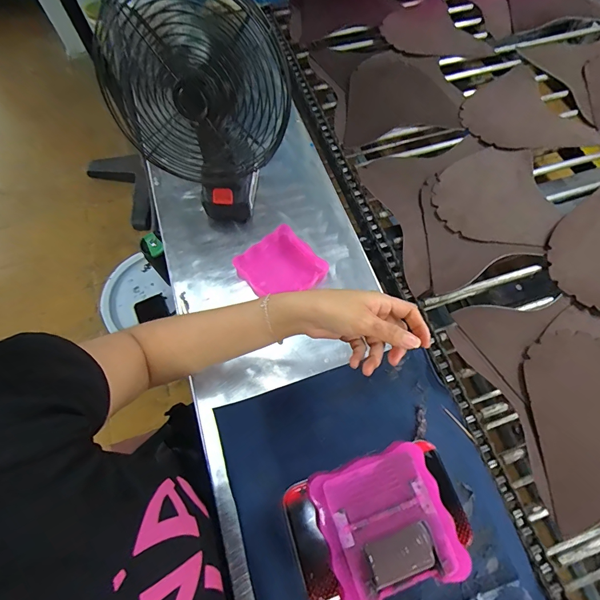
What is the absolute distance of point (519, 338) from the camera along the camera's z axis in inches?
20.50

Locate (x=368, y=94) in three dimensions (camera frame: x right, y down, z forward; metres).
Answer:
(0.139, -0.414, 0.729)

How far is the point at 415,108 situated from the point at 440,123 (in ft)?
0.190

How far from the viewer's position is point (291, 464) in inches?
17.57

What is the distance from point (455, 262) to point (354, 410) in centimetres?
28.6

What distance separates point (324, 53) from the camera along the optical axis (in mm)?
797

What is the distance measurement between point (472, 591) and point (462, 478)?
109mm

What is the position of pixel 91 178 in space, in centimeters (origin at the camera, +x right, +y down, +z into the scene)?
(-89.6, -52.1, 155.2)

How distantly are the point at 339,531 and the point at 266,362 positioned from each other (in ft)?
0.781

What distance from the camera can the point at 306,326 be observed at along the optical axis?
37.2 centimetres

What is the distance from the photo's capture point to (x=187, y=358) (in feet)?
1.296

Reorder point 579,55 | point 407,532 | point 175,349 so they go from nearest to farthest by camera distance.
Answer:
point 407,532 → point 175,349 → point 579,55

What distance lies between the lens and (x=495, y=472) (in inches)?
18.03

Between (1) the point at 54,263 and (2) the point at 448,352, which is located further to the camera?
(1) the point at 54,263

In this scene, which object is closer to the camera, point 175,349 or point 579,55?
point 175,349

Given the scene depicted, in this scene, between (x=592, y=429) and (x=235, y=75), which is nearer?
(x=235, y=75)

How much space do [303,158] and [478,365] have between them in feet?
1.413

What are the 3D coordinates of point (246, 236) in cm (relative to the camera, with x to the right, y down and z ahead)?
(-8.6, -10.2, 58.2)

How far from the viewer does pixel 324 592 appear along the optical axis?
31.6 cm

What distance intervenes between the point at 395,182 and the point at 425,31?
453 millimetres

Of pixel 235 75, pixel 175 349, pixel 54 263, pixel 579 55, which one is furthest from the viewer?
pixel 54 263

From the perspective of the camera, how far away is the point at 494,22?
84.6 cm

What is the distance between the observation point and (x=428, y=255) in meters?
0.577
